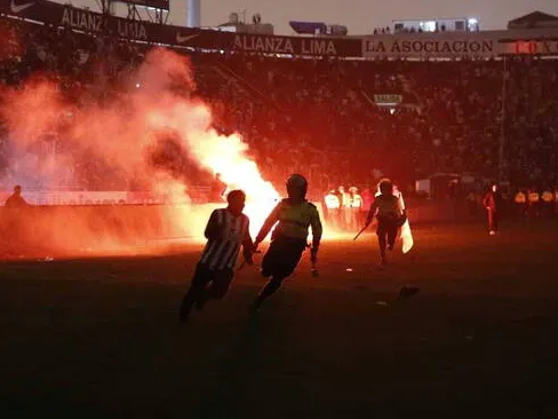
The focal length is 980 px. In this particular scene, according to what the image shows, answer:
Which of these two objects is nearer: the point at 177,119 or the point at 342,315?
the point at 342,315

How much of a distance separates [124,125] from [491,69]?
3471cm

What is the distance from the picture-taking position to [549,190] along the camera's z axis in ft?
181

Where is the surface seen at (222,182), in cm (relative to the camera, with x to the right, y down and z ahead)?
(-177, -84, 3052)

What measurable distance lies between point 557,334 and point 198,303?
383 cm

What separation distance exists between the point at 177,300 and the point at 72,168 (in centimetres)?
1977

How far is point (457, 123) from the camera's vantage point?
195 feet

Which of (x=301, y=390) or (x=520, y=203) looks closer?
(x=301, y=390)

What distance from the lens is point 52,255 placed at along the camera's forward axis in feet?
71.1

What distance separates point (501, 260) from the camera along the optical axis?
21.7 metres

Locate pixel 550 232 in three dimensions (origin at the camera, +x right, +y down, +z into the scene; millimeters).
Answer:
(10089, 871, 36676)

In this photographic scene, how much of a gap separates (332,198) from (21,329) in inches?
1021

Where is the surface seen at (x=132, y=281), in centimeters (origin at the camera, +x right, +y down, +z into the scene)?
(-238, 116, 1576)

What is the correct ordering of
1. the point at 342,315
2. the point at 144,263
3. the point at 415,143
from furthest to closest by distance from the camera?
the point at 415,143, the point at 144,263, the point at 342,315

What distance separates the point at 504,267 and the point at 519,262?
1.49m

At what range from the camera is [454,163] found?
5707cm

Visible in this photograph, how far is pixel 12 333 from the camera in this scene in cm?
997

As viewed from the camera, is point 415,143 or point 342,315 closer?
point 342,315

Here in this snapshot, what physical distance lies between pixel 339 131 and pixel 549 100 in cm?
1427

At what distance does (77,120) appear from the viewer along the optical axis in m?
34.2

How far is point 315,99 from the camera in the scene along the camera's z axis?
56.9 metres

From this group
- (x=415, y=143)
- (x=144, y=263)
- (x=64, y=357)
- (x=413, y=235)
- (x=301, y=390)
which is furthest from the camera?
(x=415, y=143)

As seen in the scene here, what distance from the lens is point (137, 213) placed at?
88.5 ft
